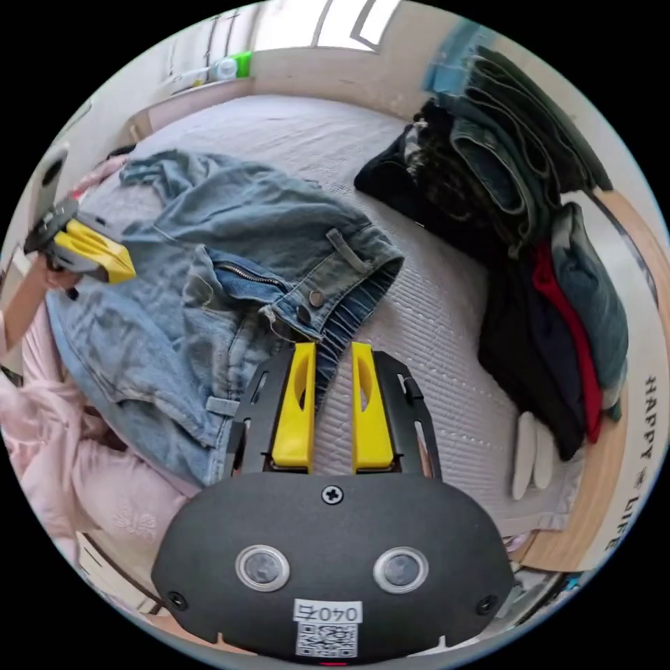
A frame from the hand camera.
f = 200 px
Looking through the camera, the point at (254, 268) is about 20.8 cm away.
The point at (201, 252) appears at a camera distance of 18.3 cm.
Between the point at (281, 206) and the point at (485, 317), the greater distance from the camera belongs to the point at (485, 317).
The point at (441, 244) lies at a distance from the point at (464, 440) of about 35.7 cm.
